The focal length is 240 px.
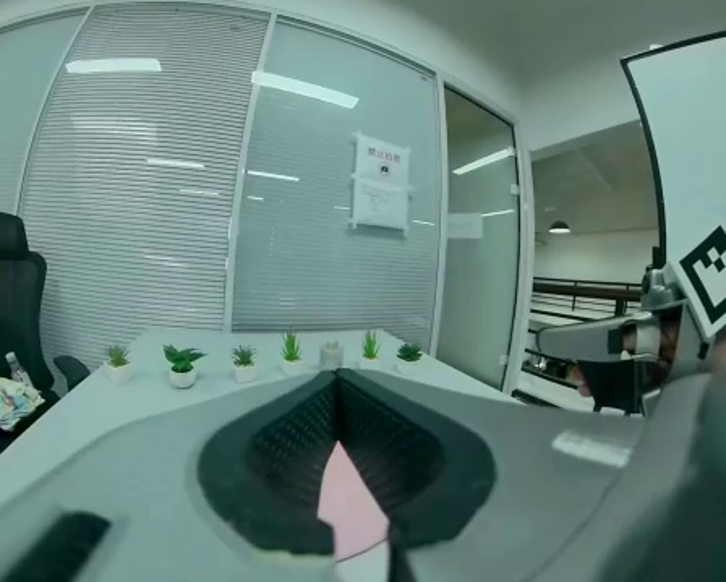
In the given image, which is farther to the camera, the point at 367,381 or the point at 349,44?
the point at 349,44

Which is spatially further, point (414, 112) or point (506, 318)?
point (506, 318)

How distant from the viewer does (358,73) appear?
1.018 m

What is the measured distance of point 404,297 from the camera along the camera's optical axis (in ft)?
4.321

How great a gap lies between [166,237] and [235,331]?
488mm

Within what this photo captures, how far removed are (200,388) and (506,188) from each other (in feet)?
7.397

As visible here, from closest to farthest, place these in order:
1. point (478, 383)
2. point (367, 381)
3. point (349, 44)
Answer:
1. point (367, 381)
2. point (478, 383)
3. point (349, 44)

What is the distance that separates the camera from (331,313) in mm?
1142

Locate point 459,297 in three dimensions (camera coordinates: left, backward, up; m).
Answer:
(-0.706, -1.777, -0.057)

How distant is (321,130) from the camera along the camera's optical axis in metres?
0.987

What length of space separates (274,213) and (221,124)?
1.535 ft

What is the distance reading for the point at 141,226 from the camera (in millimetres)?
710

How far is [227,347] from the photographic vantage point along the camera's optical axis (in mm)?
741

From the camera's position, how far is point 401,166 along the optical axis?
1188 millimetres

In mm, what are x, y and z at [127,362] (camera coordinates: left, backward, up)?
(530, -411, -188)

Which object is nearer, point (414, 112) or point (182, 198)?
point (182, 198)

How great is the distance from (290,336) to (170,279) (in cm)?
61.1

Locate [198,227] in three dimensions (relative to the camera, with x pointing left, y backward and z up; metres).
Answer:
(0.655, -0.819, 0.240)

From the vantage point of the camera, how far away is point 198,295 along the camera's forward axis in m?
0.861

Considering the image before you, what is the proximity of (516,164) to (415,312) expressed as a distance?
1591 millimetres

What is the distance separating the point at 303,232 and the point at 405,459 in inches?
41.00

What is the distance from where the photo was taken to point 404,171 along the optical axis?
120.0 cm

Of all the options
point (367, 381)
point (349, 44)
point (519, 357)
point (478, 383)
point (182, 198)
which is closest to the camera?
point (367, 381)
